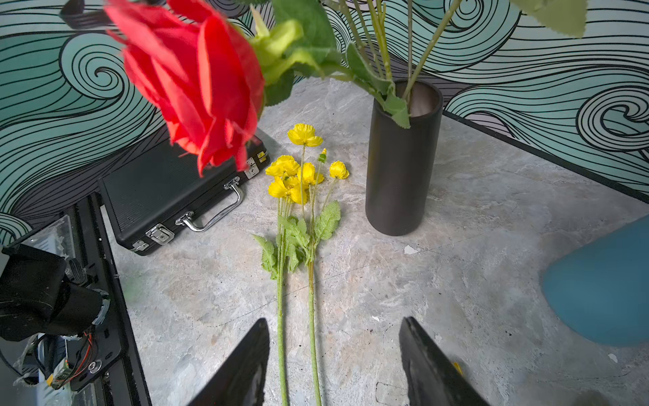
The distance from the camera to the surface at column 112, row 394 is 0.31 m.
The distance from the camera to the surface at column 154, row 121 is 0.55 m.
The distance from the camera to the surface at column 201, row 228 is 0.44 m.
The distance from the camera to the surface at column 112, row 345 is 0.34 m.
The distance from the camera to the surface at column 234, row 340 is 0.33 m.
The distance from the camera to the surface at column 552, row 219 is 0.37 m.
